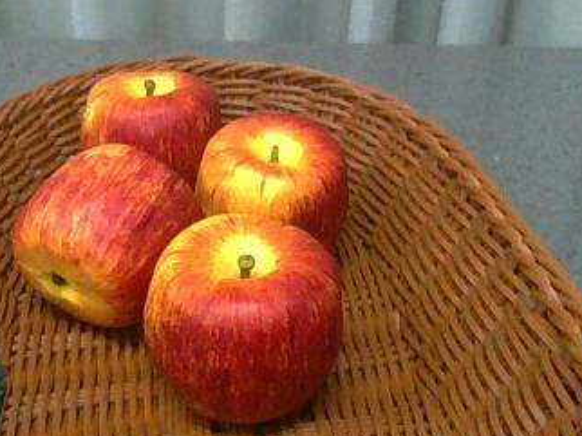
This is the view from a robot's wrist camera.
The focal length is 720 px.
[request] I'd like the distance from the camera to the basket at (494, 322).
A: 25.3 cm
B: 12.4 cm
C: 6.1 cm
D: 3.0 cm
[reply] A
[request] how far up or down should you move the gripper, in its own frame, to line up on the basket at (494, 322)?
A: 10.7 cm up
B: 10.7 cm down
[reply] B
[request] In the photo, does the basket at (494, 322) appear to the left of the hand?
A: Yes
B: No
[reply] B
